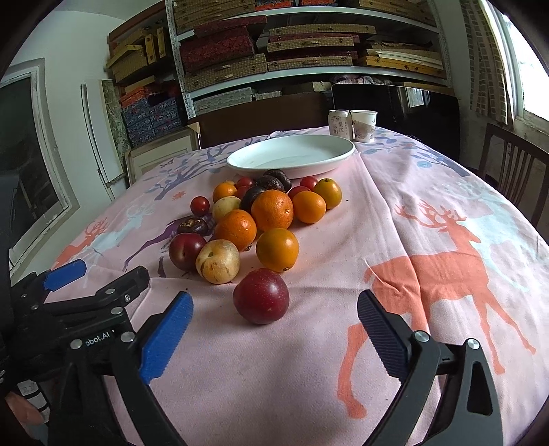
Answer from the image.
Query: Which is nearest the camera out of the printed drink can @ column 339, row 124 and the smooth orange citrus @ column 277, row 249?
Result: the smooth orange citrus
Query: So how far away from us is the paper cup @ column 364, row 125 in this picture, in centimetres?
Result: 45.9cm
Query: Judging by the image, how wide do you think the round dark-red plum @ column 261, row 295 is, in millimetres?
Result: 36mm
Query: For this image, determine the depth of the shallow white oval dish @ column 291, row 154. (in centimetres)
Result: 45.5cm
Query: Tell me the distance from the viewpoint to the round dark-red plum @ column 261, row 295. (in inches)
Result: 5.1in
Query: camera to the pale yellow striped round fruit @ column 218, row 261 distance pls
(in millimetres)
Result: 173mm
